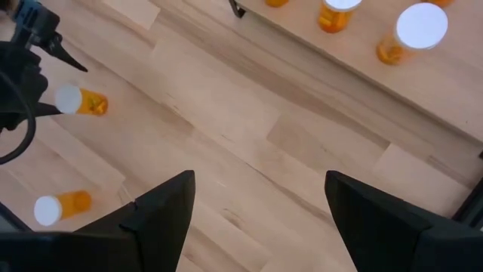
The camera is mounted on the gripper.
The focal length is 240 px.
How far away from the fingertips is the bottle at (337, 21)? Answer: 26.6 centimetres
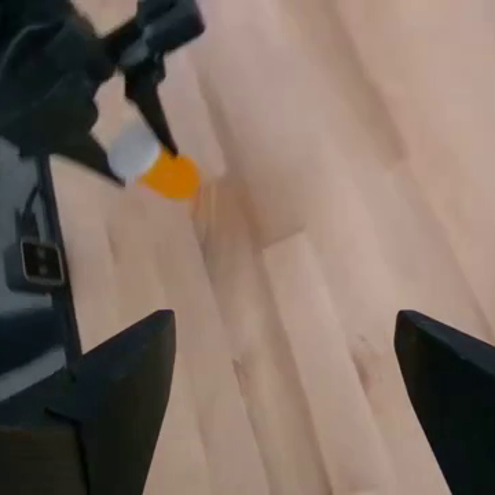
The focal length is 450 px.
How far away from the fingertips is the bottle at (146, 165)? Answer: 24.5 centimetres
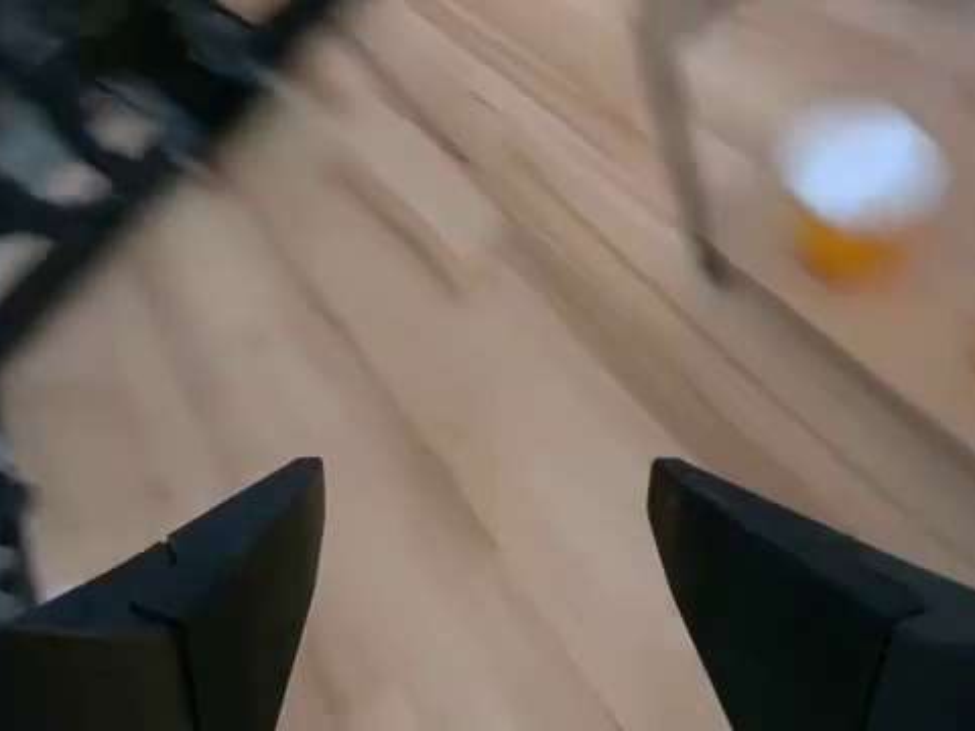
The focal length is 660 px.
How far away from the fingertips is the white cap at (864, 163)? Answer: 21.4 centimetres
